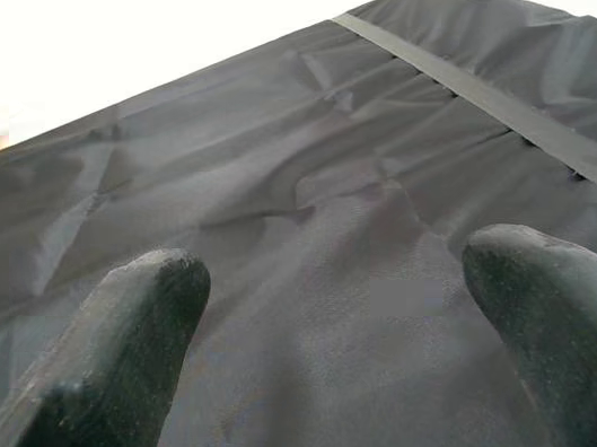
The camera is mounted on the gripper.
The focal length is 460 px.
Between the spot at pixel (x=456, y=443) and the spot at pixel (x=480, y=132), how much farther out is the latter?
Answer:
about 0.124 m
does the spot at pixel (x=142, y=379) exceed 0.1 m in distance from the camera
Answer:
no
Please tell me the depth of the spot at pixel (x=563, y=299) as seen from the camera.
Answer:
about 0.069 m
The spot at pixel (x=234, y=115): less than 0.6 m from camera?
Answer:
yes
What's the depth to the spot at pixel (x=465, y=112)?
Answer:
about 0.286 m
